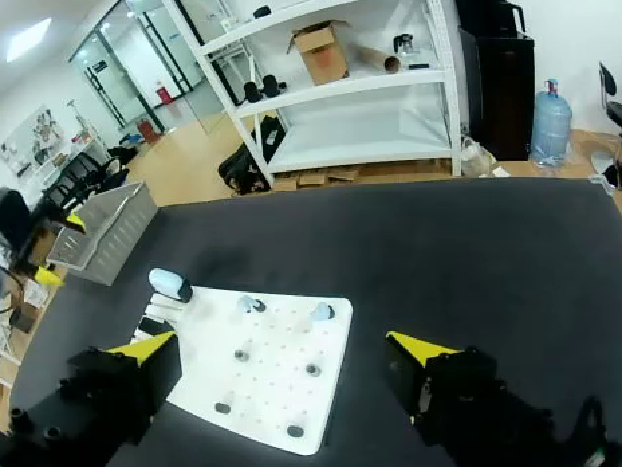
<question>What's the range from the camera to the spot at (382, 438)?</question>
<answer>0.18 metres</answer>
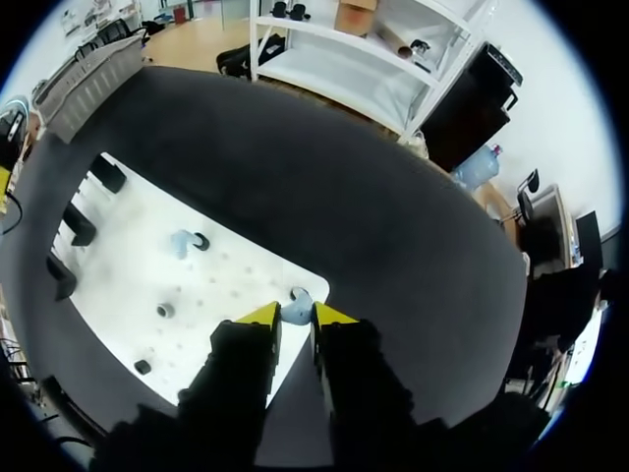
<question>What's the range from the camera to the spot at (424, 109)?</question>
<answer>0.88 metres</answer>
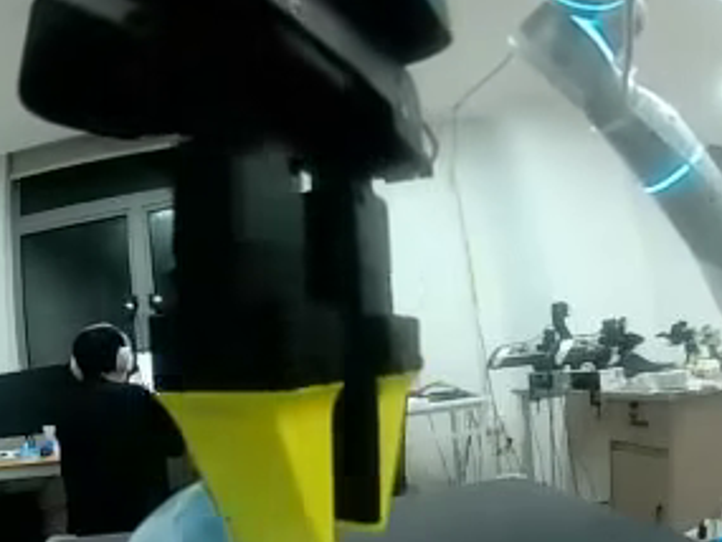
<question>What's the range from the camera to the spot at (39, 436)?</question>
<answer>2.06 metres</answer>
